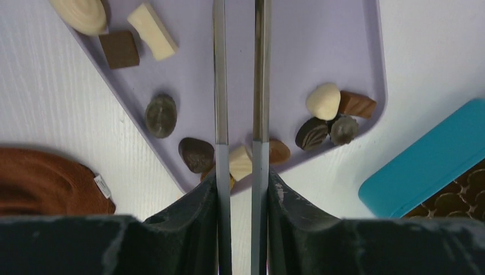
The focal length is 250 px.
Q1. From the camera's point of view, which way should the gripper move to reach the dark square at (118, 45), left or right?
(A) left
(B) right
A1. A

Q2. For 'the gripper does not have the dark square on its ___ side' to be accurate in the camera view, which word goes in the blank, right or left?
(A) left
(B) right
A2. B

